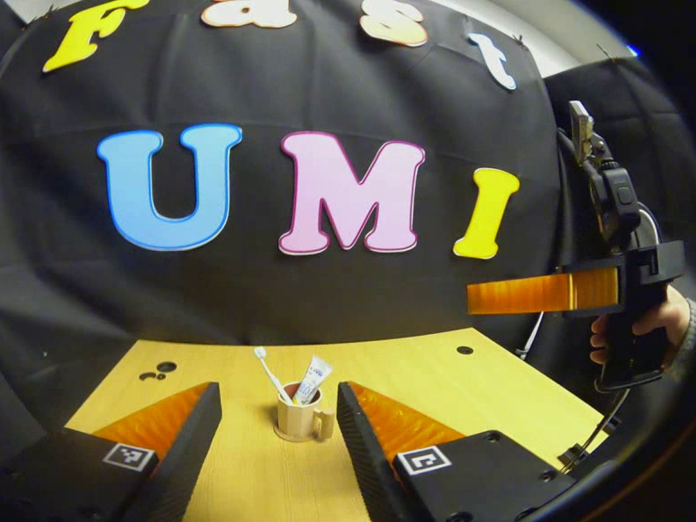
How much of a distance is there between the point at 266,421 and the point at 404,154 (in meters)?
0.75

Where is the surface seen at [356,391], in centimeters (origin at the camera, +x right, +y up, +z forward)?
(0.8, -8.0, 14.2)

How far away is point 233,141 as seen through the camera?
532 millimetres

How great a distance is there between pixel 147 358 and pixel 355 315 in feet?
1.95

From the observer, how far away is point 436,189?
733 mm

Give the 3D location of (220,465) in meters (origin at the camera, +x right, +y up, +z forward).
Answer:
(-0.181, -0.388, 0.325)

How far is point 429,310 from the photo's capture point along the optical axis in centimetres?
87.4

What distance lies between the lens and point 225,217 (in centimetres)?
58.6

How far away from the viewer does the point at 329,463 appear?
0.38 metres

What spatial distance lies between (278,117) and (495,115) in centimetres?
67.4

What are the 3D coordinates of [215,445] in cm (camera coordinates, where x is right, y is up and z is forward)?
(-20.8, -37.6, 37.0)

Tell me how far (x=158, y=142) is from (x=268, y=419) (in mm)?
703

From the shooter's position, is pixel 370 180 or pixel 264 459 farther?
pixel 370 180

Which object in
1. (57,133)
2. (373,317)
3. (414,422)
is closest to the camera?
(414,422)

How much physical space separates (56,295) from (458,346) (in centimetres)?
120.0

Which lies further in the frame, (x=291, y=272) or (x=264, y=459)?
(x=291, y=272)

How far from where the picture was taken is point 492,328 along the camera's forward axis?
41.05 inches

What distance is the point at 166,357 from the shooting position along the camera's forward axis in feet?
2.02

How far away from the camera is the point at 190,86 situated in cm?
45.5

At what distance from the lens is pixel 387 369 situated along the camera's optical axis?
0.72m

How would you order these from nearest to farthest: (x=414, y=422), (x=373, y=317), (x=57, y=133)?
1. (x=414, y=422)
2. (x=57, y=133)
3. (x=373, y=317)

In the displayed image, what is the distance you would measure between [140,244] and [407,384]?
752 mm

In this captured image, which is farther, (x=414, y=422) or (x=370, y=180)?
(x=370, y=180)
